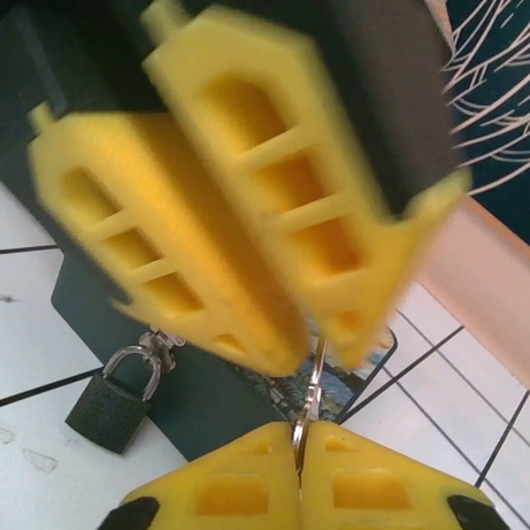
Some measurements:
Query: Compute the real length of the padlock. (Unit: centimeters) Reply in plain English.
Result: The span of the padlock along its longest direction is 5.0 centimeters.
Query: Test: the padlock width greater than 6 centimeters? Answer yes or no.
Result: No.
